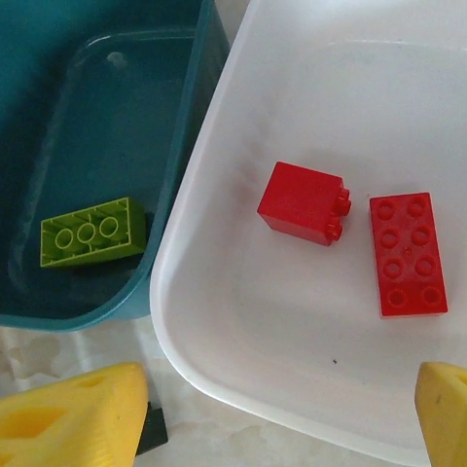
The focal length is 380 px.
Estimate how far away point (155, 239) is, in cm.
18.0
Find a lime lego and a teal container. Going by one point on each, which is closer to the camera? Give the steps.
Lime lego: pixel (91, 232), depth ≈ 24.6 cm
Teal container: pixel (26, 59), depth ≈ 27.7 cm
Comparison: 24.6 < 27.7
Answer: lime lego
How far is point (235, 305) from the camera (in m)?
0.228
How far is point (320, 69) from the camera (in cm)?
26.0
